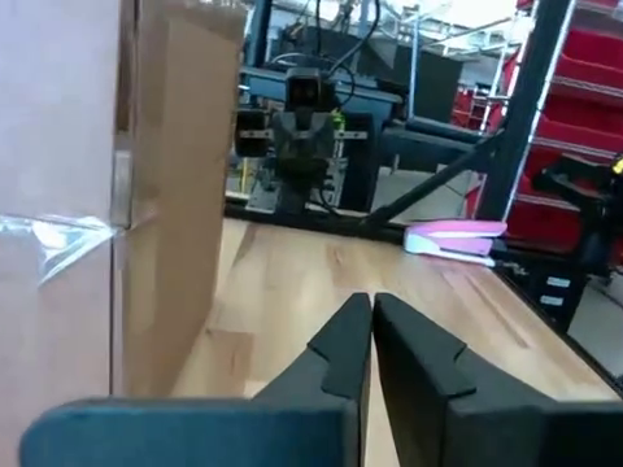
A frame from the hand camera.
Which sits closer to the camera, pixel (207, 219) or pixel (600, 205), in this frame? pixel (207, 219)
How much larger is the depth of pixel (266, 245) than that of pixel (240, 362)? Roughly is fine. ~27 centimeters
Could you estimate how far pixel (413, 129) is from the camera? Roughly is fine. ~86 centimeters
